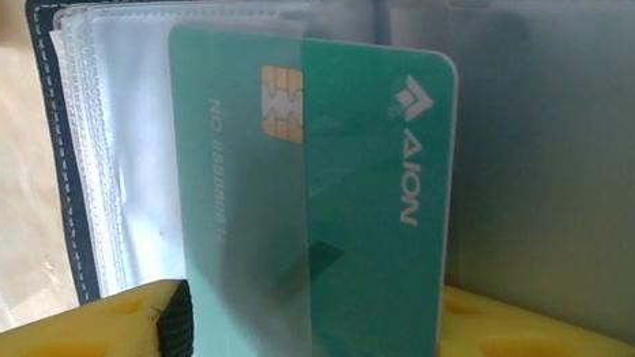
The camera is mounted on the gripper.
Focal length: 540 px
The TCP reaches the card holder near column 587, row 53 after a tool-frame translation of 39 millimeters right, 47 millimeters up and 2 millimeters back.
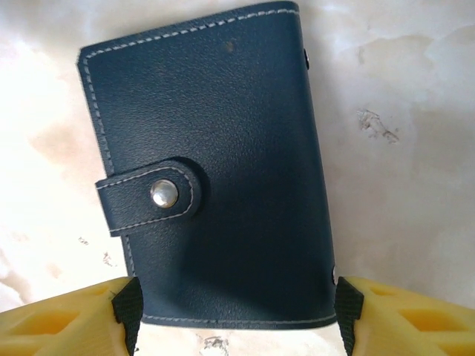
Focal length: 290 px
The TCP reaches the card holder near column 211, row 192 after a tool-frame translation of 9 millimeters left, 26 millimeters up and 18 millimeters forward.
